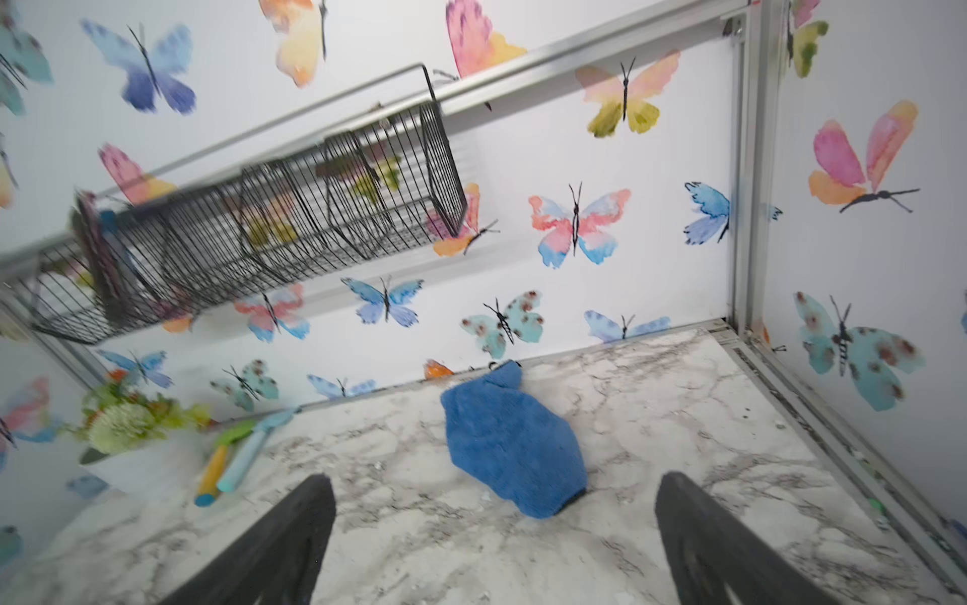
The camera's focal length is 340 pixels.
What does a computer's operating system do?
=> Manages its hardware and runs programs
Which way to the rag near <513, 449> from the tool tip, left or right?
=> right
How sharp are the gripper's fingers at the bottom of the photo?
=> They look blurry and out of focus.
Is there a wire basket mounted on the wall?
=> Yes, there is.
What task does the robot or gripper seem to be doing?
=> Probably picking up or folding a cloth
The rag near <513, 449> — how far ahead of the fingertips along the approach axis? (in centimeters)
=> 23 cm
